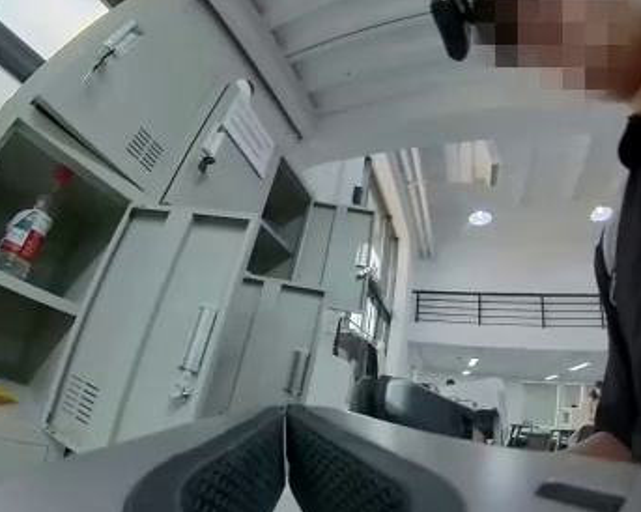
From the lens, the spot at pixel [391, 466] is about 64 mm away.
Along the camera's viewing axis, the spot at pixel [440, 213] is 5885 mm out.
Subtracting the depth of the spot at pixel [139, 412] from that of the spot at pixel [288, 273] gives 724 mm.
Of the spot at pixel [53, 221] and the spot at pixel [242, 296], the one nearer the lens is the spot at pixel [53, 221].
The distance from the camera to the spot at pixel [522, 357] is 5430 mm.
The spot at pixel [440, 213] lies at a distance from the spot at pixel [288, 273] of about 5633 mm.
